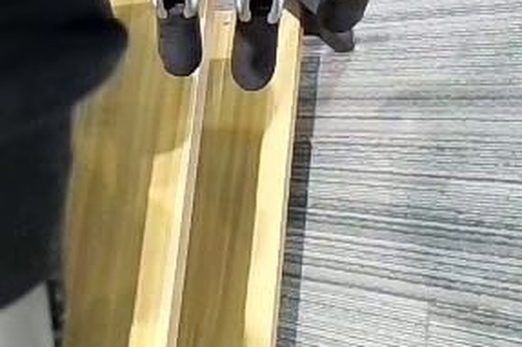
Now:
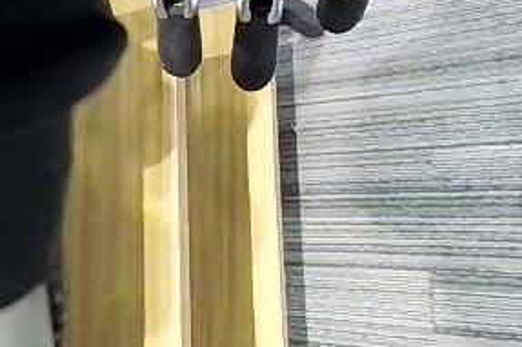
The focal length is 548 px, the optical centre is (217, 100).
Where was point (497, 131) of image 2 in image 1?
[516, 170]
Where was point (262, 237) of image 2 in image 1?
[263, 245]
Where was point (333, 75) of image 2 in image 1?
[357, 92]
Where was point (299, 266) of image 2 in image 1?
[296, 278]
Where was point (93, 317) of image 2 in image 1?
[85, 296]
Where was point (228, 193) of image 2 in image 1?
[234, 195]
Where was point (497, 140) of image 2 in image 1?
[515, 179]
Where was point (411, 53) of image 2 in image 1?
[438, 80]
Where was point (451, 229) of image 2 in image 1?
[456, 263]
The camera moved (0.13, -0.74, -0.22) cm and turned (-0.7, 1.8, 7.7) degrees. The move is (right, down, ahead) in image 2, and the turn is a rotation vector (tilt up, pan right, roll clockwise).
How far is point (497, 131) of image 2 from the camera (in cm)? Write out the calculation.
In image 1: (516, 170)
Lens distortion: small
Without the rotation = (516, 170) rotated by (0.7, -1.8, -7.7) degrees = (500, 123)
Parallax in y = 123 - 131 = -8 px, too small to triangulate
Estimated depth ≈ 53.5 cm
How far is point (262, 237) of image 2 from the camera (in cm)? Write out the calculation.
In image 1: (263, 245)
Lens distortion: small
Without the rotation = (263, 245) rotated by (0.7, -1.8, -7.7) degrees = (264, 231)
Parallax in y = 231 - 237 = -6 px, too small to triangulate
Estimated depth ≈ 55.1 cm
